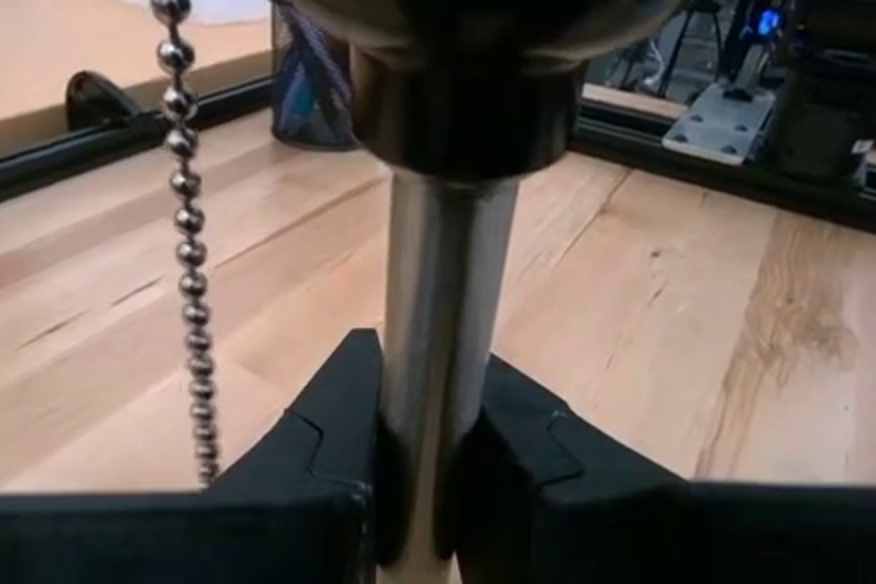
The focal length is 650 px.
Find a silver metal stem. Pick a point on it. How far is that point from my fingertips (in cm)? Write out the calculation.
Where the fingertips would meet: at (407, 365), depth ≈ 11.0 cm
Silver metal stem: at (451, 219), depth ≈ 6.1 cm
Ahead = object depth − fingertip depth = 6.1 − 11.0 = -4.9 cm
Right of the fingertips ≈ 0.0 cm
Down from the fingertips ≈ -2.2 cm
Distance = √(ahead² + right² + down²) = √((-4.9)² + 0.0² + (-2.2)²) = 5.4 cm
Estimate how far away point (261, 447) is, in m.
0.067
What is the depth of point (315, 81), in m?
0.433
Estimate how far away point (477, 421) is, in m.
0.074
